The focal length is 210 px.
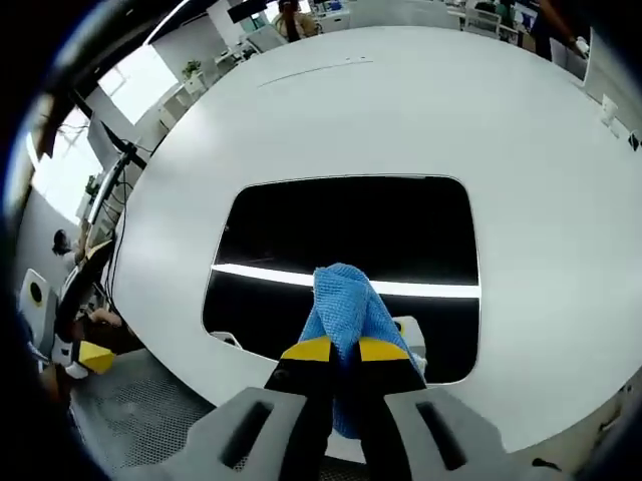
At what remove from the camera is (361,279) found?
11.6 centimetres

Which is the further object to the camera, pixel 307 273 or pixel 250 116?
pixel 250 116

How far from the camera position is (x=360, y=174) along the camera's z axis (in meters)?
0.182

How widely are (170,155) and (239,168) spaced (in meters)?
0.372

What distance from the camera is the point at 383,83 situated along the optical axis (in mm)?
263

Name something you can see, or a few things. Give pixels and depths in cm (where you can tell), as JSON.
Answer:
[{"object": "mirror", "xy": [351, 251]}, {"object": "blue cleaning cloth", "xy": [346, 311], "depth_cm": 10.2}]

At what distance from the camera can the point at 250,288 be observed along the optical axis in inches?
6.55

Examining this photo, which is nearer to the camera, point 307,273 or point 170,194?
point 307,273

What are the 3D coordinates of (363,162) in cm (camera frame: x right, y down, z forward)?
(3.1, -8.0, 19.5)

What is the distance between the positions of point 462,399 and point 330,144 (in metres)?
0.270

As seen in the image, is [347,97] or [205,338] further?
[347,97]

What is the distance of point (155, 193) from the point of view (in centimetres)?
33.3

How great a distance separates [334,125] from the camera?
0.236 meters

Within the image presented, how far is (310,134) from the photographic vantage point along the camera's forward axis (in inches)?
9.42

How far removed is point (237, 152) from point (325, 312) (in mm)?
279

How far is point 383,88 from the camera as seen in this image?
255 millimetres

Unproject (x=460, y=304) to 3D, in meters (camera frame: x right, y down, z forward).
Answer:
(0.085, 0.040, 0.117)

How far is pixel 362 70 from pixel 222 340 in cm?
47.7
